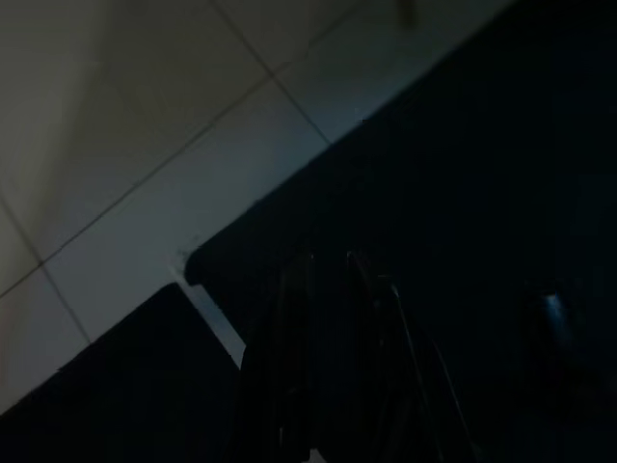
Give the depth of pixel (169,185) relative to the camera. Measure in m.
0.788 meters

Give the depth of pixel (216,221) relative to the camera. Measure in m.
0.764 meters

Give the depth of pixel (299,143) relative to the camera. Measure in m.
0.775 meters

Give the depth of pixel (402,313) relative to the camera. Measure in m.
0.079 meters

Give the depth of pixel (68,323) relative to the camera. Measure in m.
0.773 meters

